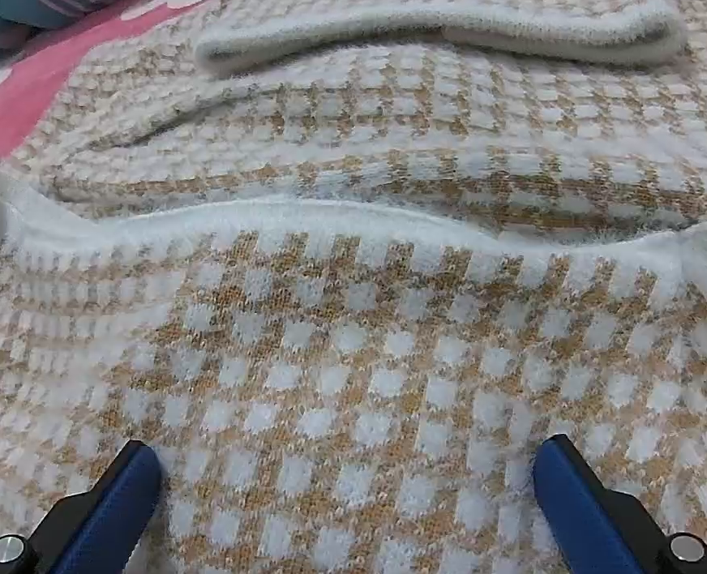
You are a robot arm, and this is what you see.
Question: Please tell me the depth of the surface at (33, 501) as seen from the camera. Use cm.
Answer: The depth is 11.3 cm.

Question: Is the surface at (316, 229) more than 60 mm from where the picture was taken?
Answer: yes

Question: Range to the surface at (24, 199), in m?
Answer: The surface at (24, 199) sits about 0.195 m away.

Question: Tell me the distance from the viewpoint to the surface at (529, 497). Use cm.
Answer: Somewhere near 9.2 cm.

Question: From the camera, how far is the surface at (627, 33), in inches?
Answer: Depth: 6.0 in.

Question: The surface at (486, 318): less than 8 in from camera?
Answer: yes

